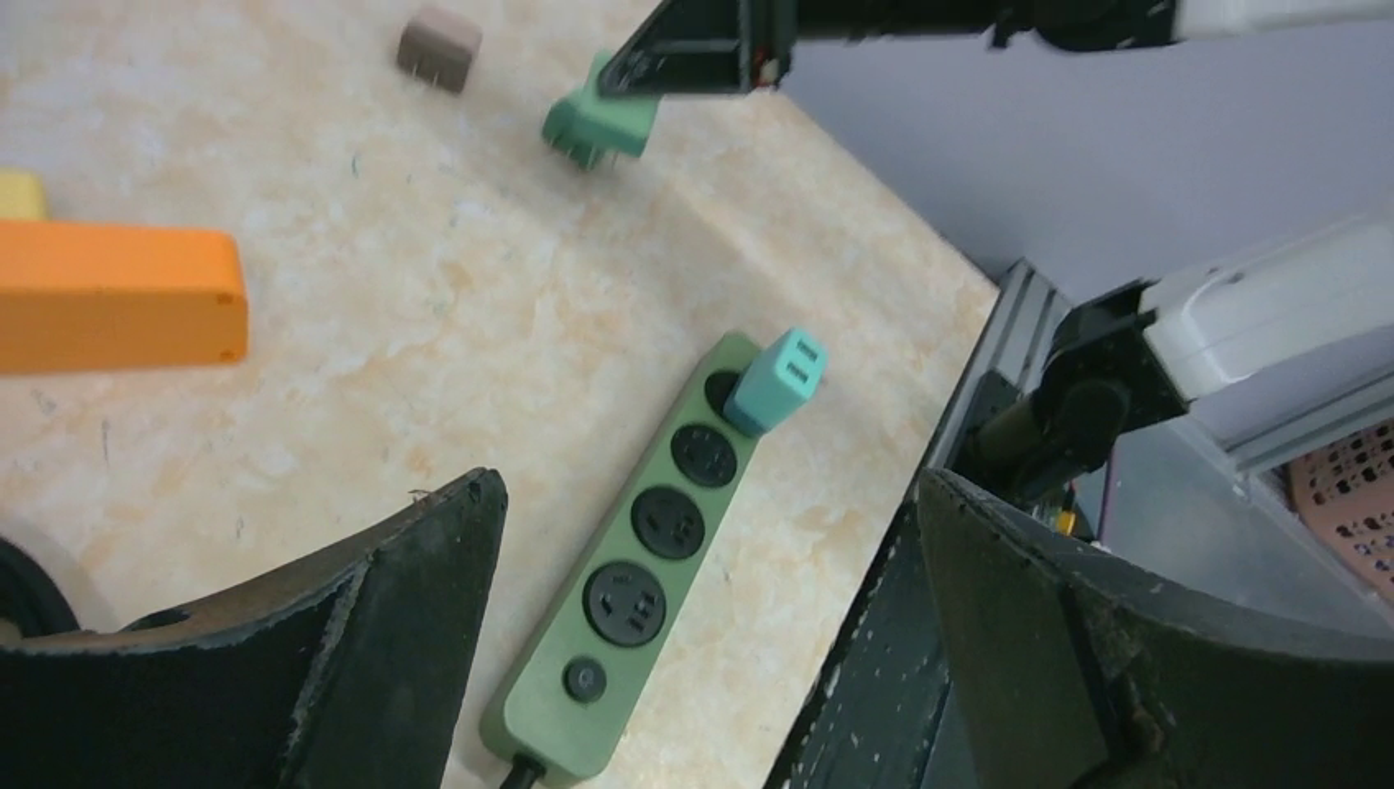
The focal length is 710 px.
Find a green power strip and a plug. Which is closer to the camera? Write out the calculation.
Green power strip: pixel (559, 710), depth ≈ 25.8 cm
Plug: pixel (776, 385), depth ≈ 34.2 cm
Comparison: 25.8 < 34.2
Answer: green power strip
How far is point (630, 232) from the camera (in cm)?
46.3
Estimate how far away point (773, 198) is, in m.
0.57
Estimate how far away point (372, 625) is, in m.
0.09
